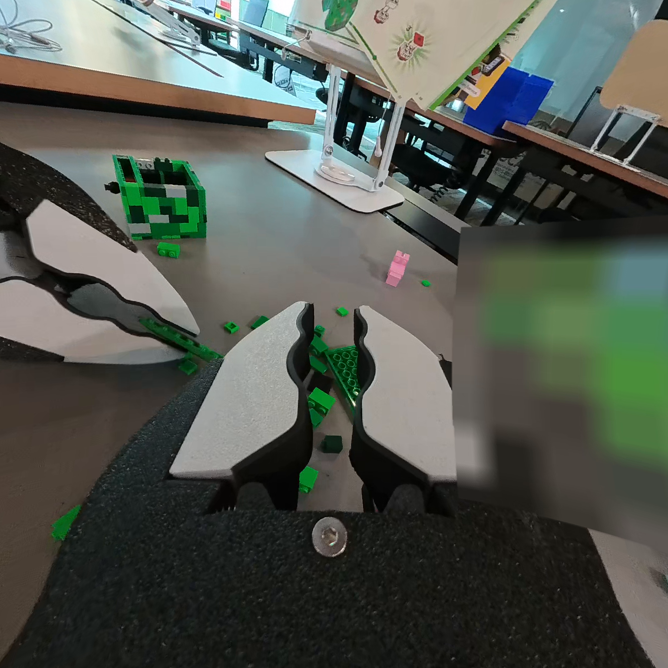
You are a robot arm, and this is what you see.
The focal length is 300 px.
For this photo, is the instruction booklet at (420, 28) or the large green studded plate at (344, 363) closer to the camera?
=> the large green studded plate
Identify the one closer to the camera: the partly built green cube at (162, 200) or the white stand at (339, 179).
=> the partly built green cube
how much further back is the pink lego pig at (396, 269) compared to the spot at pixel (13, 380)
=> 170 mm
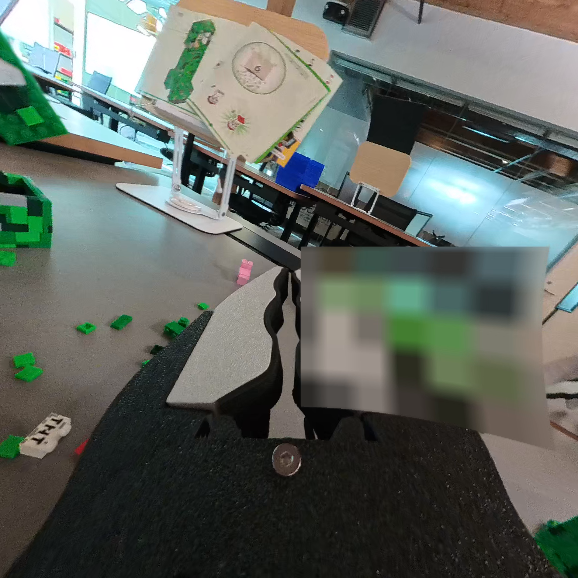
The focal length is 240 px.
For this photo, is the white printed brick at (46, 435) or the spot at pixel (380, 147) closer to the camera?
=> the white printed brick at (46, 435)
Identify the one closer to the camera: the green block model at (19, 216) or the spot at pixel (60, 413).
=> the spot at pixel (60, 413)
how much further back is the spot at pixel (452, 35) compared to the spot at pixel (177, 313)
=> 2523 mm
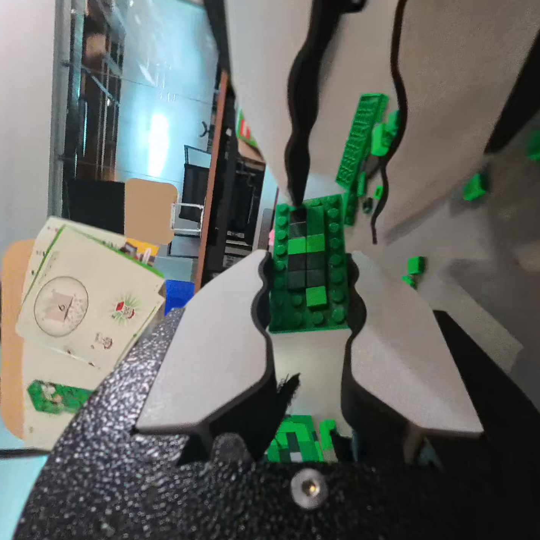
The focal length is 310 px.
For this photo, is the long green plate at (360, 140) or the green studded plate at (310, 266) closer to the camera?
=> the green studded plate
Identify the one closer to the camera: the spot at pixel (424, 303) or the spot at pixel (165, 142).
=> the spot at pixel (424, 303)
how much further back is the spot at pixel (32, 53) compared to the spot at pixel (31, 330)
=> 2790 mm
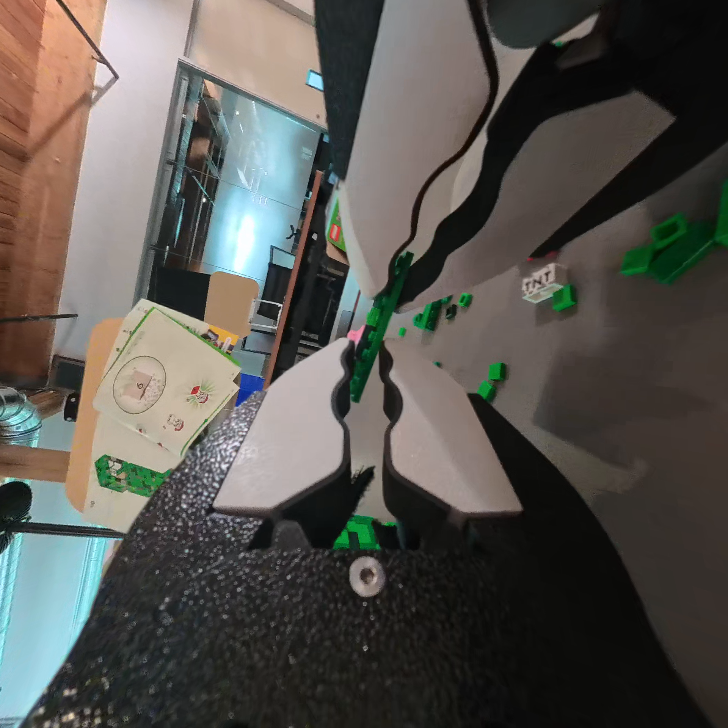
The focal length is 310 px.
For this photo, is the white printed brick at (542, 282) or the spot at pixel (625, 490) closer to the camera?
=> the spot at pixel (625, 490)
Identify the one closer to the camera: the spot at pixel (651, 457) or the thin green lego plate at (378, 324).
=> the spot at pixel (651, 457)
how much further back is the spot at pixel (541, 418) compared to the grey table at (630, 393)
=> 28 mm
